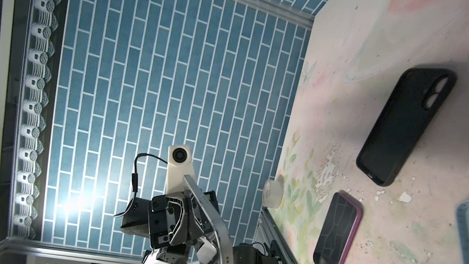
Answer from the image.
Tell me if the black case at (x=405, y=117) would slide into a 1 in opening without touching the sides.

No.

